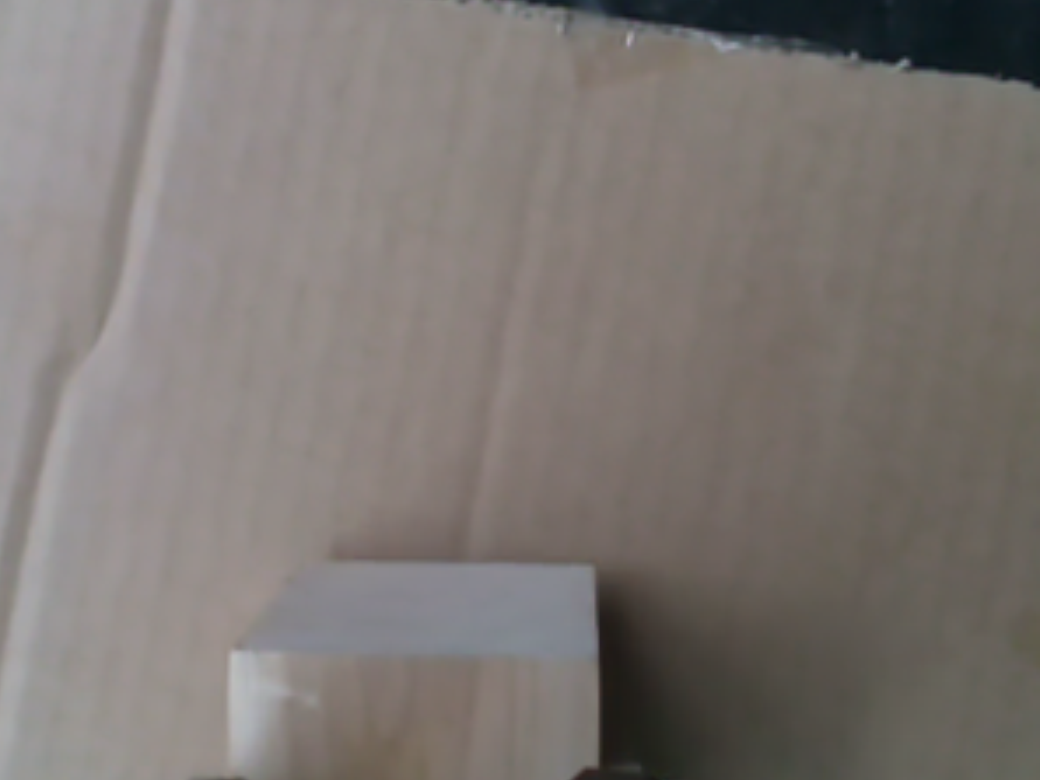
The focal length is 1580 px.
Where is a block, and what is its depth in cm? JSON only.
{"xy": [414, 690], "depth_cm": 18.6}
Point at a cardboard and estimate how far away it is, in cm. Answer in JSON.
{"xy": [989, 410], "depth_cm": 30.4}
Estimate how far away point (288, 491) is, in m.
0.312
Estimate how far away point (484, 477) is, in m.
0.310
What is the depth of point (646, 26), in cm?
31.1
